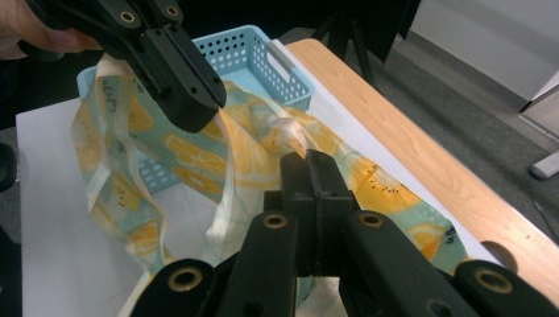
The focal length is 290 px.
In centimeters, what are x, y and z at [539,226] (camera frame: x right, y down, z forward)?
(94.9, 24.9, 103.5)

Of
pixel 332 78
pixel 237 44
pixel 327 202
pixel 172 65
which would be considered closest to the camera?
pixel 327 202

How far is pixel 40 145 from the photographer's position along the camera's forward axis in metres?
0.442

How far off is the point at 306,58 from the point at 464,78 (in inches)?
53.59

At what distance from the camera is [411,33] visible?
172.7 cm

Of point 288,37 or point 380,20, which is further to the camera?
point 288,37

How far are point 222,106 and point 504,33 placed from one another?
1700mm

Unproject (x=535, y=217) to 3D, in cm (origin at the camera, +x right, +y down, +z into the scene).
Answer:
(95.9, 22.1, 106.1)

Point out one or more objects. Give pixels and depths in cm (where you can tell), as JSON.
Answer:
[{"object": "basket", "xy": [264, 56], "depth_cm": 50.5}, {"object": "cloth", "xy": [191, 155]}]

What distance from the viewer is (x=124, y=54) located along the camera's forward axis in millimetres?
116

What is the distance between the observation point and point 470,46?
1.473 metres

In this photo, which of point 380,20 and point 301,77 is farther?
point 380,20

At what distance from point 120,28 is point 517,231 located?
0.500 meters

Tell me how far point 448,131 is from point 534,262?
1100mm

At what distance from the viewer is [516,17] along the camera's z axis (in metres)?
1.258

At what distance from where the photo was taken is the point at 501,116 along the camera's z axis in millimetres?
1388

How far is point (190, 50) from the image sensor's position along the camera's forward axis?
12.0 cm

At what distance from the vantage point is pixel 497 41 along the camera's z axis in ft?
4.455
